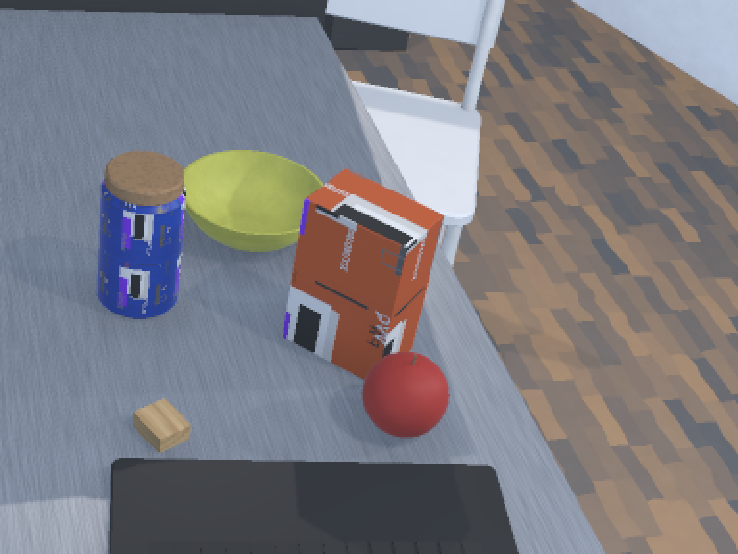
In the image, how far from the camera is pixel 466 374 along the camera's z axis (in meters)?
1.20

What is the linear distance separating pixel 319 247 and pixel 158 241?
0.14 meters

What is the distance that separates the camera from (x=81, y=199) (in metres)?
1.32

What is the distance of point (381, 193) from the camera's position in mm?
1128

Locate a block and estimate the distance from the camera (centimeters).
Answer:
(162, 426), 105.6 centimeters

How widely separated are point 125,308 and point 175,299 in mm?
52

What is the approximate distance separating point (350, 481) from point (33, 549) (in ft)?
0.84

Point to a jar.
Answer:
(141, 233)

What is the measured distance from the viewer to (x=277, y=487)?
3.369 feet

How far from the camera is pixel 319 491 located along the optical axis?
1.03 metres

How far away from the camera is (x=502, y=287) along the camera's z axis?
2893 mm

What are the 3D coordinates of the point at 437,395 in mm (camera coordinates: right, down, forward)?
(59, 102, 1080)

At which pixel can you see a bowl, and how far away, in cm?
[248, 199], 135.4 cm

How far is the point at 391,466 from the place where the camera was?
1.07 meters

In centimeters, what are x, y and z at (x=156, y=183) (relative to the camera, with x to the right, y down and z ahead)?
(-18.4, -8.1, 110.9)

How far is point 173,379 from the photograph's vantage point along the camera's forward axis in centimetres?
112.6

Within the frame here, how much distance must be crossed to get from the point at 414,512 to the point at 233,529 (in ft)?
0.49
